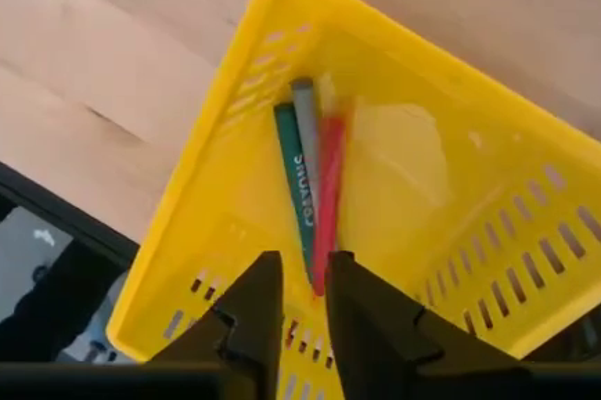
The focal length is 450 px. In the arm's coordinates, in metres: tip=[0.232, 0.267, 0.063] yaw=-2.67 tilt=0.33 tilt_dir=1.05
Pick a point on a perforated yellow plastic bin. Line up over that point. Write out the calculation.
Perforated yellow plastic bin: at (504, 217)
Going straight down, the gripper lands at: (346, 149)
Offset right in the picture ≈ 0.057 m
Offset up in the picture ≈ -0.014 m
Picture right, in the arm's axes = (cos(yaw), sin(yaw)) = (cos(-2.67), sin(-2.67)) = (-0.891, -0.454)
Picture up, in the arm's axes = (-sin(yaw), cos(yaw)) = (0.454, -0.891)
Move = offset right · picture right + offset up · picture up = 0.057 · (-0.891, -0.454) + (-0.014) · (0.454, -0.891) = (-0.057, -0.013) m
Target = tip + move = (0.232, 0.267) + (-0.057, -0.013) = (0.175, 0.254) m
Length of the move = √((-0.057)² + (-0.013)²) = 0.058 m
Already lined up (within 0.02 m)? 0.058 ≥ 0.02, so no
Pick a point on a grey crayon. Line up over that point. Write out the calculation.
Grey crayon: at (303, 87)
Going straight down, the gripper lands at: (346, 149)
Offset right in the picture ≈ -0.017 m
Offset up in the picture ≈ 0.022 m
Picture right, in the arm's axes = (cos(yaw), sin(yaw)) = (cos(-2.67), sin(-2.67)) = (-0.891, -0.454)
Picture up, in the arm's axes = (-sin(yaw), cos(yaw)) = (0.454, -0.891)
Move = offset right · picture right + offset up · picture up = -0.017 · (-0.891, -0.454) + 0.022 · (0.454, -0.891) = (0.025, -0.012) m
Target = tip + move = (0.232, 0.267) + (0.025, -0.012) = (0.257, 0.255) m
Length of the move = √(0.025² + (-0.012)²) = 0.028 m
Already lined up (within 0.02 m)? 0.028 ≥ 0.02, so no
